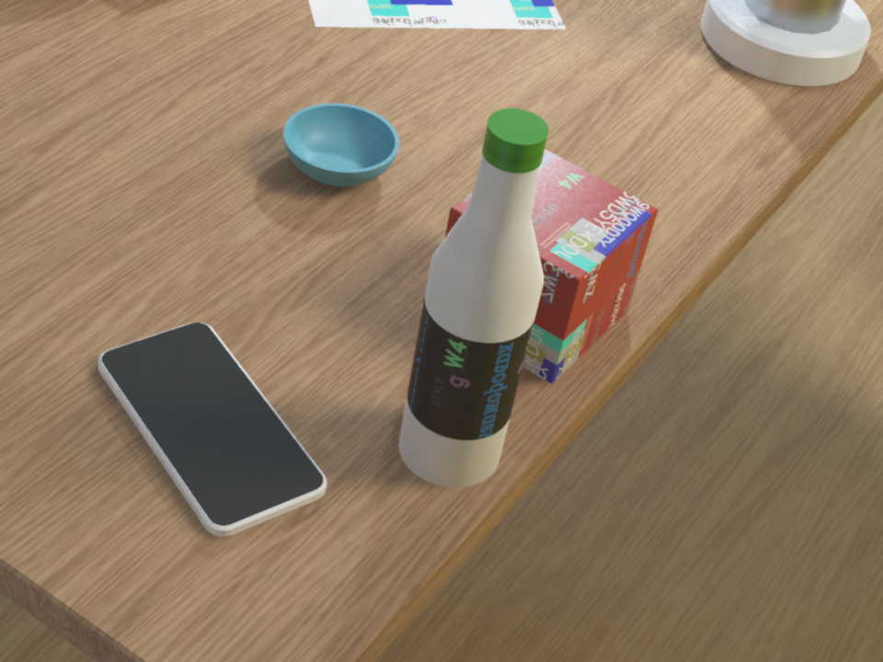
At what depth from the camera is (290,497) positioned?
0.817 m

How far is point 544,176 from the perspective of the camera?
934mm

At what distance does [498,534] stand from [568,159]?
0.852 meters

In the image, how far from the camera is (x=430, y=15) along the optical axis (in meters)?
1.222

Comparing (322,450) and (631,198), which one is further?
(631,198)

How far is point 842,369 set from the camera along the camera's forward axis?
2183 mm

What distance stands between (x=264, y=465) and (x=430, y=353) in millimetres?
118

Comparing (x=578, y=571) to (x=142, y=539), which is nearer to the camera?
(x=142, y=539)

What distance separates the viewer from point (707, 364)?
7.050 ft

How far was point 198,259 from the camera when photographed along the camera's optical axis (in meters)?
0.962

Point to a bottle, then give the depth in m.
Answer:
(477,313), 0.759 m

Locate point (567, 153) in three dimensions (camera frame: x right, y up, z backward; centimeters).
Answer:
(9.4, 13.2, -110.7)

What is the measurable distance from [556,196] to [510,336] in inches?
6.80

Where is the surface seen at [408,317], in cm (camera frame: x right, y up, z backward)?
(-2.1, 0.9, -95.0)

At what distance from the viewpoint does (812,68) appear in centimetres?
120.5

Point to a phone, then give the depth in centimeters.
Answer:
(212, 428), 84.6 centimeters

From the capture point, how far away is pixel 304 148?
1054mm

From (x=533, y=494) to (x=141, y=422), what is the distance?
3.696ft

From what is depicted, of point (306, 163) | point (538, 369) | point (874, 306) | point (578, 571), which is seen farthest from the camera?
point (874, 306)
